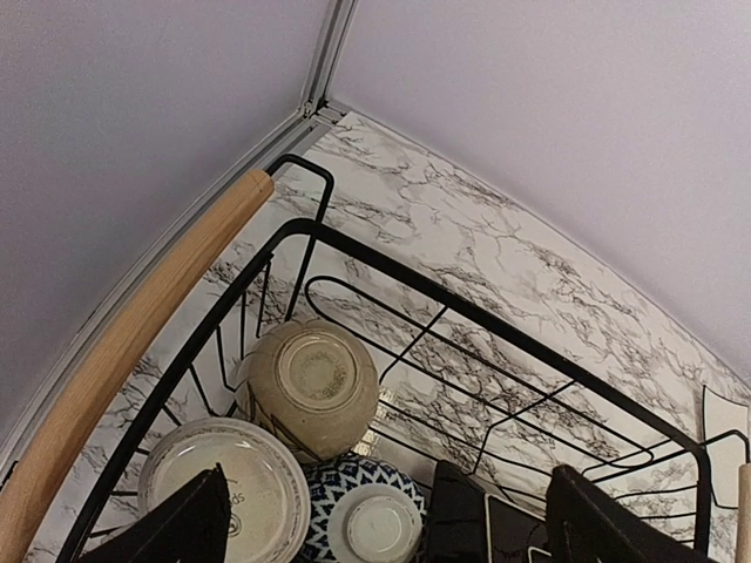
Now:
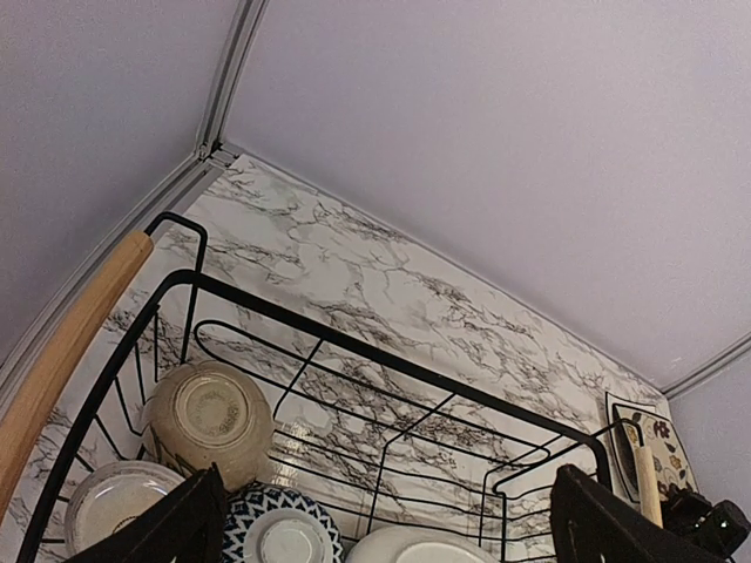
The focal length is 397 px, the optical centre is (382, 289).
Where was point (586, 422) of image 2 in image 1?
[681, 415]
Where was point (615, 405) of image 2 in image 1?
[711, 400]
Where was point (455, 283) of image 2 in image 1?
[566, 255]
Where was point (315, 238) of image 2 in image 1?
[426, 199]
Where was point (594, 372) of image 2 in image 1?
[693, 363]
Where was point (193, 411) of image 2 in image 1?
[296, 370]
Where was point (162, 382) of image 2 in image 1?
[265, 338]
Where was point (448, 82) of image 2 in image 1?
[566, 44]
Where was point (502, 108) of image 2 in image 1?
[621, 74]
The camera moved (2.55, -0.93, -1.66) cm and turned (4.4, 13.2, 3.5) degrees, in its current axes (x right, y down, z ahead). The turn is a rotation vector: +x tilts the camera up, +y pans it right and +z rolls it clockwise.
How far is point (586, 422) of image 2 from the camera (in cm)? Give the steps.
Match in image 1: (681, 415)
Lens distortion: too large to triangulate
Estimated depth ≈ 59.6 cm
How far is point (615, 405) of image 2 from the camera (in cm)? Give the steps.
Match in image 1: (711, 400)
Lens distortion: too large to triangulate
Estimated depth ≈ 66.5 cm
